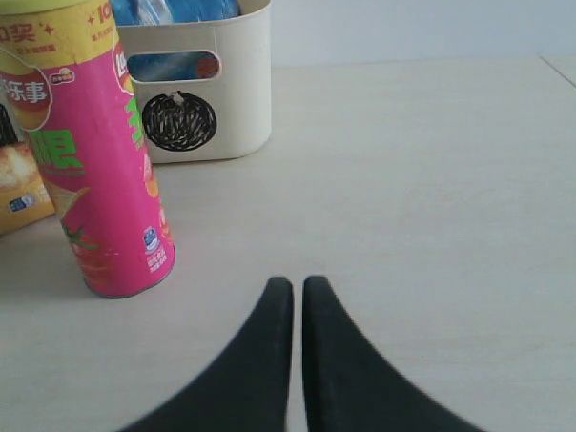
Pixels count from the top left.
If the image centre were the origin and the x-axis pointed left, would the pink tube's x value be negative or positive?
positive

Would taping a card over the left half of the image leave the pink tube mostly uncovered?
no

